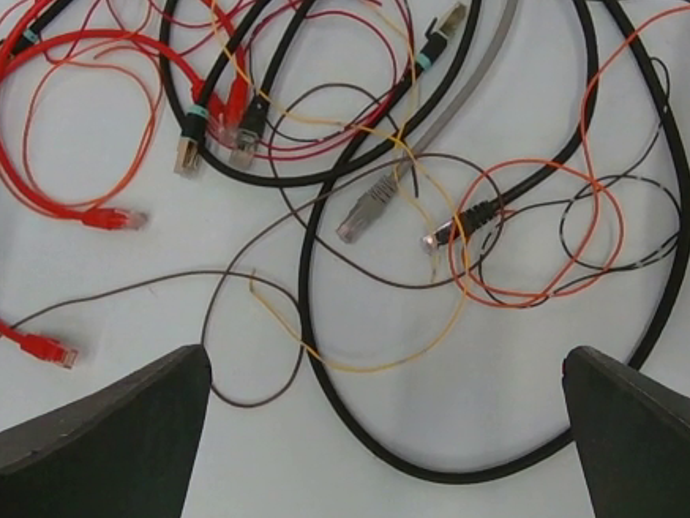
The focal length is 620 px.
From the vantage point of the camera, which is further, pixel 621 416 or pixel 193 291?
pixel 193 291

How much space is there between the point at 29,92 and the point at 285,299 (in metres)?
0.247

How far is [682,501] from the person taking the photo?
8.5 cm

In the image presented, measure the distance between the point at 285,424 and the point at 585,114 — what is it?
238mm

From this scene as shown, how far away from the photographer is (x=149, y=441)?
115mm

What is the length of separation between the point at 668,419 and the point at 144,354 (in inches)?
13.10

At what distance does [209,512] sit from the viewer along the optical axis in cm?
34.2

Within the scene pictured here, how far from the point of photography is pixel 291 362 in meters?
0.351

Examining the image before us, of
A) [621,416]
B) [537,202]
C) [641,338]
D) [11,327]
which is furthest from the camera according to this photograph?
[11,327]

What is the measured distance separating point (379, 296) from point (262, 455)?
0.361ft

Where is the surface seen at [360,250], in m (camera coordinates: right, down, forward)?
(0.009, -0.005, 0.357)

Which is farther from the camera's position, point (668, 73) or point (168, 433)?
point (668, 73)

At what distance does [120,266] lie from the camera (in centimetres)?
39.5

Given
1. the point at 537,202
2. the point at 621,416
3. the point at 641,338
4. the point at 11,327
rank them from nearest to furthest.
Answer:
the point at 621,416, the point at 641,338, the point at 537,202, the point at 11,327

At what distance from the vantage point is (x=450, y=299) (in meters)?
0.336

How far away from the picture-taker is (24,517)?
0.254 feet

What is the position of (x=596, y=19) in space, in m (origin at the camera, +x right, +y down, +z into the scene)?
(0.146, -0.139, 0.354)

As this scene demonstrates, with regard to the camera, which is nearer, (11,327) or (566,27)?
(566,27)

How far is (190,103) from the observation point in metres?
0.411

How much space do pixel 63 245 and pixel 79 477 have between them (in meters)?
0.351

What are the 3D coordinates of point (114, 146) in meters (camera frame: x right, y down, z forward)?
(-0.150, -0.074, 0.419)

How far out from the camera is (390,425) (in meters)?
0.328

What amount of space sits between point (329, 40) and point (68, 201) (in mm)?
199
